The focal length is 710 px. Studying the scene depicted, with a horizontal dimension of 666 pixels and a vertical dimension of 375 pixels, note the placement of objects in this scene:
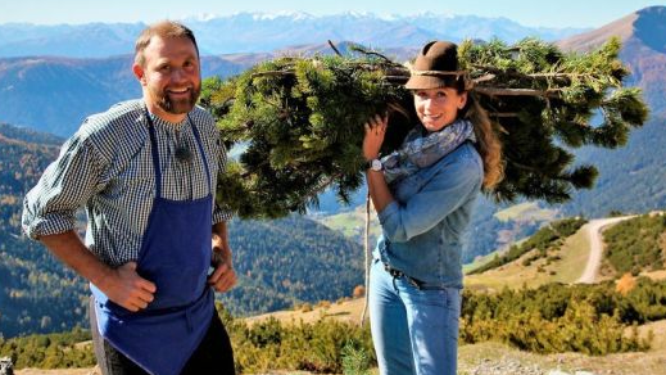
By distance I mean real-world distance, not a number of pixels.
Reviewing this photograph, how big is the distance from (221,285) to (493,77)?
241 cm

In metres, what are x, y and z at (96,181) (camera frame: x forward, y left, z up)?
(2.92, 0.98, 0.02)

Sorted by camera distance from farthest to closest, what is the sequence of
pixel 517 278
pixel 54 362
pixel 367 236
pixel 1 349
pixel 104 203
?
pixel 517 278, pixel 1 349, pixel 54 362, pixel 367 236, pixel 104 203

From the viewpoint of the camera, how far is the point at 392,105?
4508 millimetres

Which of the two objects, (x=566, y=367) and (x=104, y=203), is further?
(x=566, y=367)

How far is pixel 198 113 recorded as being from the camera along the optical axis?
343 centimetres

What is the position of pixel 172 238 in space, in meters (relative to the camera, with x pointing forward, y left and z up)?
(3.07, 0.70, -0.22)

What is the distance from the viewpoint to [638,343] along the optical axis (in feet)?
39.5

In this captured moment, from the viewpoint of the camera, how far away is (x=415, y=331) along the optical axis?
12.6 ft

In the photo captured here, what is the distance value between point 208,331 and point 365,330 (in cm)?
1015

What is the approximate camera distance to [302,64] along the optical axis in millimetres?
4278

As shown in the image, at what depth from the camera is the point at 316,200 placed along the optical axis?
17.5ft

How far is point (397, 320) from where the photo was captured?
13.3ft

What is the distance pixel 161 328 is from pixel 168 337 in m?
0.06

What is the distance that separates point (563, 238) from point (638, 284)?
25130 millimetres

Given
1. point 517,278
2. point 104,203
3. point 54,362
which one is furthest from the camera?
point 517,278

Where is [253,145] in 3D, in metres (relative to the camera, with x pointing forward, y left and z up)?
(4.89, 0.55, 0.29)

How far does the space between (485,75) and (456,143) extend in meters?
1.31

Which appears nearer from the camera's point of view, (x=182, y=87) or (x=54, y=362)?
(x=182, y=87)

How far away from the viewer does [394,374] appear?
416 cm

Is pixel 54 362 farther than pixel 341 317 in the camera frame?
No

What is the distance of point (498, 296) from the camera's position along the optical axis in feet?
64.3

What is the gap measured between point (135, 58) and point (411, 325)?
2012 mm
